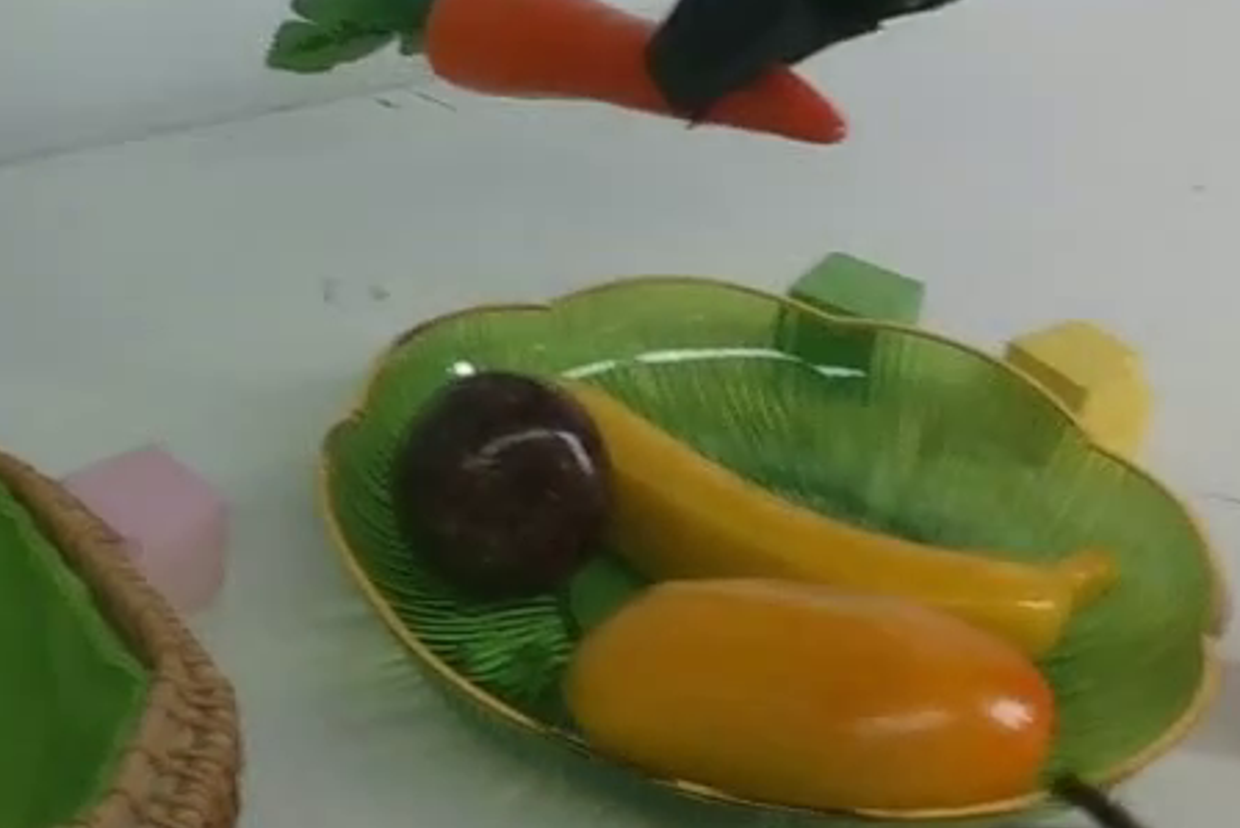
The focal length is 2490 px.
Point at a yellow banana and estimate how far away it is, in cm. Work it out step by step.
Pixel: (696, 524)
Edges: (611, 478), (1063, 626)
Span in the image = √((1063 − 611)² + (626 − 478)²) = 476 px
True span ≈ 12.5 cm
Depth = focal length × true span / span in the image = 2490 × 12.5 / 476 = 65.4 cm
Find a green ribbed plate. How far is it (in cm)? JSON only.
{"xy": [881, 419], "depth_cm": 76.1}
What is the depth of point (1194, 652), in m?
0.65
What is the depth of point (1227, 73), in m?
1.09
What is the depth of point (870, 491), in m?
0.74
